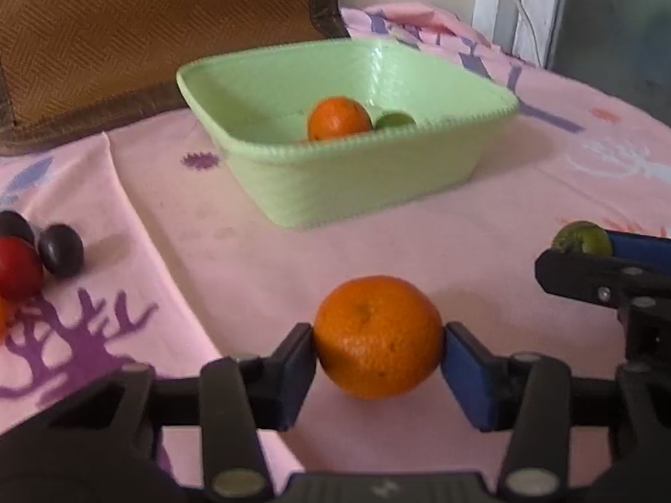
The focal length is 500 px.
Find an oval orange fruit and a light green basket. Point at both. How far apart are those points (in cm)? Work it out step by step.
Oval orange fruit: pixel (378, 330), depth ≈ 13.7 cm
Light green basket: pixel (252, 98), depth ≈ 34.5 cm
Gap in the image plane ≈ 15.2 cm
Depth gap = 34.5 - 13.7 = 20.8 cm
Straight-line distance = √(gap in the image plane² + depth gap²) = √(15.2² + 20.8²) = 25.8 cm
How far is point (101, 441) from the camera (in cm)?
6.2
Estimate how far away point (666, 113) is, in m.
0.529
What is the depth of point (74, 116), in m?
0.347
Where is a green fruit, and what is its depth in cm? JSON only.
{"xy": [581, 237], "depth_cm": 19.3}
